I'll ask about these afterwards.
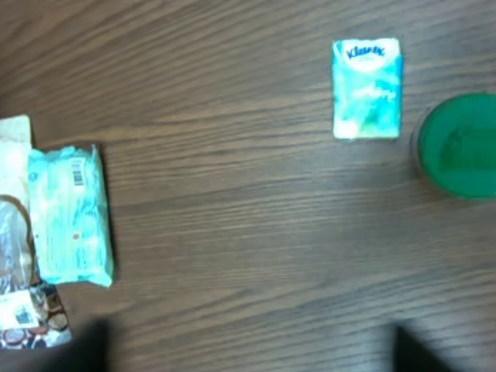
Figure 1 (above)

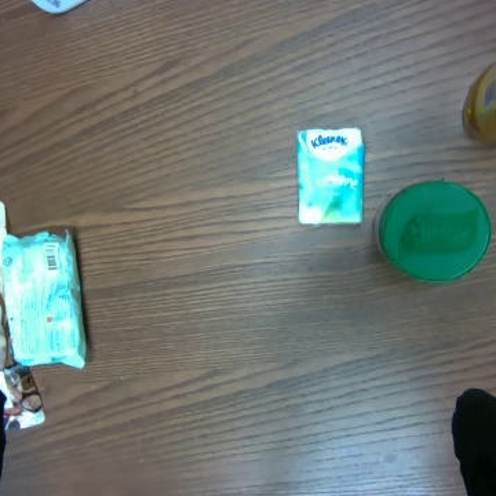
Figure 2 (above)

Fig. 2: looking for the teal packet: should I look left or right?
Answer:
left
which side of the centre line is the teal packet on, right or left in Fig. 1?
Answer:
left
